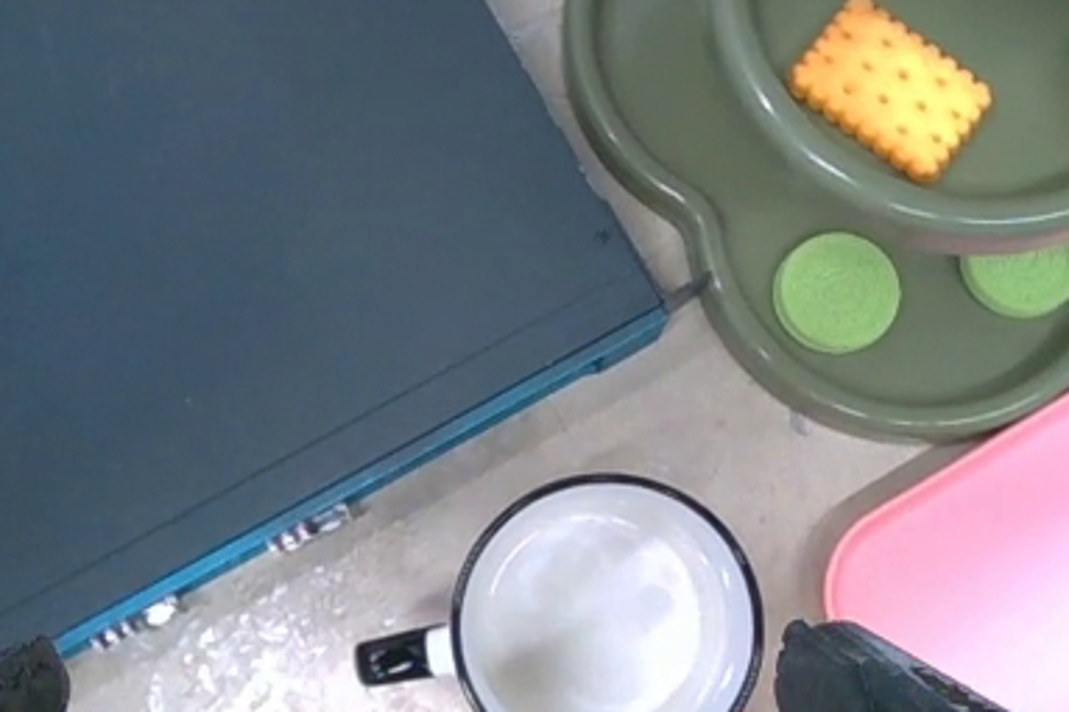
Check whether the width of the small orange biscuit at (875, 79) is under 3.1 centimeters. (Y/N) N.
How much distance separates the camera from the small orange biscuit at (875, 79)? Maybe 31.2 centimeters.
